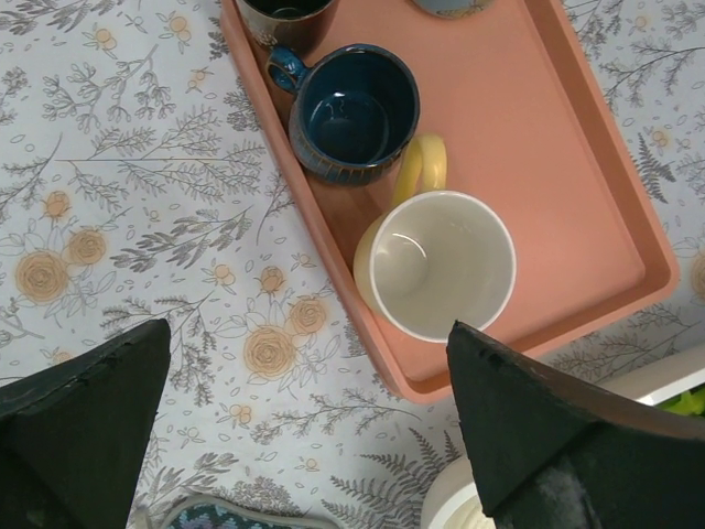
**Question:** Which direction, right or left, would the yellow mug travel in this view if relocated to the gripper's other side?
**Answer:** left

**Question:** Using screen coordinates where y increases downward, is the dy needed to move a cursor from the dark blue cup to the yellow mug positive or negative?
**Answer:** positive

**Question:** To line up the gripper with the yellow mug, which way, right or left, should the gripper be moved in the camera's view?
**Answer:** right

